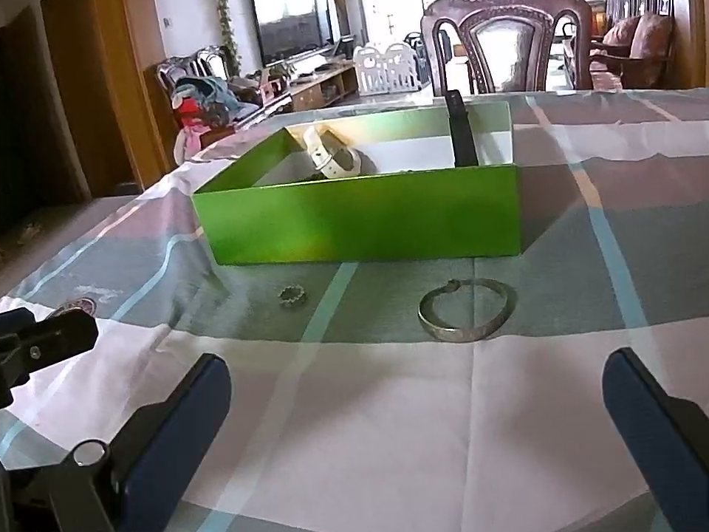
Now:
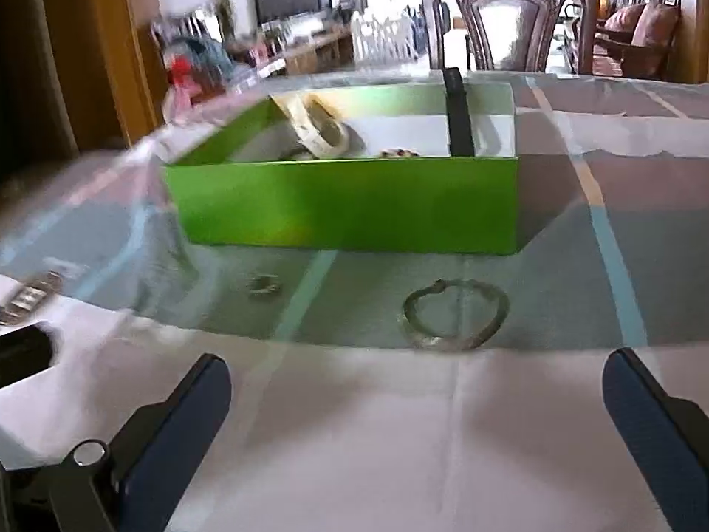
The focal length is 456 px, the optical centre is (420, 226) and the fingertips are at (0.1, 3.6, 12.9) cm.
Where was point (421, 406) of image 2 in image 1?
[441, 388]
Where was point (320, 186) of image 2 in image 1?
[340, 203]
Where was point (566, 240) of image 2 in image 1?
[567, 239]
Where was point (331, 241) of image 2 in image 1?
[352, 255]
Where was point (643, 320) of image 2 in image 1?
[642, 305]
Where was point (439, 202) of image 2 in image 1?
[448, 213]
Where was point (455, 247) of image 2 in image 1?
[465, 251]
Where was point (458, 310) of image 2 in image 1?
[471, 305]
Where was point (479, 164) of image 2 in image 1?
[484, 174]
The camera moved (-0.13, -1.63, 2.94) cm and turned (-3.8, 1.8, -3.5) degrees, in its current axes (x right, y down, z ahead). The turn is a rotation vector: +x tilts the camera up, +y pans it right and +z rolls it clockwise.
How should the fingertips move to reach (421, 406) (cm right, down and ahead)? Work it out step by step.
In image 1: (441, 388)
Lens distortion: small
With the camera's turn undone = (441, 388) rotated by (3.8, -1.8, 3.5) degrees = (418, 355)
Parallax in y = 355 - 406 = -51 px
Pixels from centre = 355 - 226 = 129 px
Depth = (focal length * move down - pixels from centre * move ahead) / parallax = (456 * (-1.63) - 129 * 2.94) / (-51) = (-743.28 - 379.26) / (-51) = -1122.54 / (-51) = 22.0 cm
Right of the camera ~ 0.0 cm
Down from the camera ~ 9.2 cm
From the fingertips = (right, down, depth) - fingertips = (0.0, 9.2, 22.0) - (0.1, 3.6, 12.9) = (-0.1, 5.6, 9.1) cm
Is that point where the fingertips would close? no
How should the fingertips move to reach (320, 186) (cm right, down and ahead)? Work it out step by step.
In image 1: (340, 203)
Lens distortion: small
With the camera's turn undone = (340, 203) rotated by (3.8, -1.8, 3.5) degrees = (327, 167)
Parallax in y = 167 - 186 = -19 px
Pixels from centre = 167 - 226 = -59 px
Depth = (focal length * move down - pixels from centre * move ahead) / parallax = (456 * (-1.63) - (-59) * 2.94) / (-19) = (-743.28 - (-173.46)) / (-19) = -569.82 / (-19) = 30.0 cm
Right of the camera = (x - centre x) * depth / focal length = (320 - 420) * 30.0 / 456 = -6.6 cm
Down from the camera = (y - centre y) * depth / focal length = (186 - 226) * 30.0 / 456 = -2.6 cm
From the fingertips = (right, down, depth) - fingertips = (-6.6, -2.6, 30.0) - (0.1, 3.6, 12.9) = (-6.7, -6.2, 17.1) cm
Is that point where the fingertips would close? no
